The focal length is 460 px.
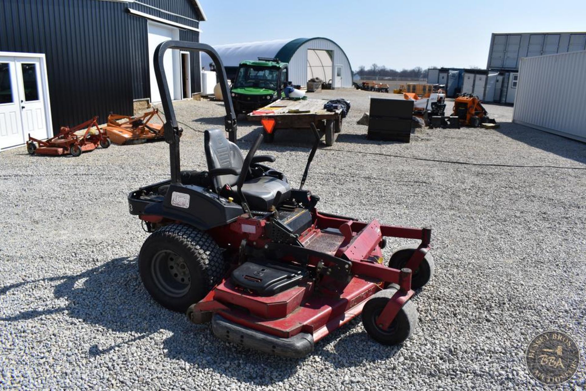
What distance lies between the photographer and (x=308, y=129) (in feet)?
42.9

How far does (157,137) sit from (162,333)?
31.6 ft

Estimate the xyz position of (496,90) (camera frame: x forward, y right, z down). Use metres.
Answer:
(33.61, 14.71, -7.54)

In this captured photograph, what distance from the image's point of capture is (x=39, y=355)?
3441 millimetres

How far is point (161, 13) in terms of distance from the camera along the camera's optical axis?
19419 mm

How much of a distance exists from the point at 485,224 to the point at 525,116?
15697 mm

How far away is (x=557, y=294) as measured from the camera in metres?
4.54

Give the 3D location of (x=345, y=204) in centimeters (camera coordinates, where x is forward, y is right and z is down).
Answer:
(736, 83, 14)

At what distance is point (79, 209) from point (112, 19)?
10817mm

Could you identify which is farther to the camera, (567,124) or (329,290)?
(567,124)

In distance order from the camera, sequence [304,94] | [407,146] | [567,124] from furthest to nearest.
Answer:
[304,94]
[567,124]
[407,146]

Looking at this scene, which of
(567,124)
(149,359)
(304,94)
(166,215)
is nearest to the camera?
(149,359)

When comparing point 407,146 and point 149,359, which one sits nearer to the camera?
point 149,359

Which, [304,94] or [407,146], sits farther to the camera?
[304,94]

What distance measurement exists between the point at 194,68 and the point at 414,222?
64.9ft

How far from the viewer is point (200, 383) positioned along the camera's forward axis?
10.4 ft

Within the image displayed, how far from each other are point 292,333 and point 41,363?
6.01 ft

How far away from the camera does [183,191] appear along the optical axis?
4.01 metres

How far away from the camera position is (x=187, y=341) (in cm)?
364

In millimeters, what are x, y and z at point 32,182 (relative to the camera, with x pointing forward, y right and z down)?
(8324, -4667, -239)

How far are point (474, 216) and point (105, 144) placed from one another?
29.0 feet

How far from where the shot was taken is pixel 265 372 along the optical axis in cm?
331

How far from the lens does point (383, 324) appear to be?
3.56 metres
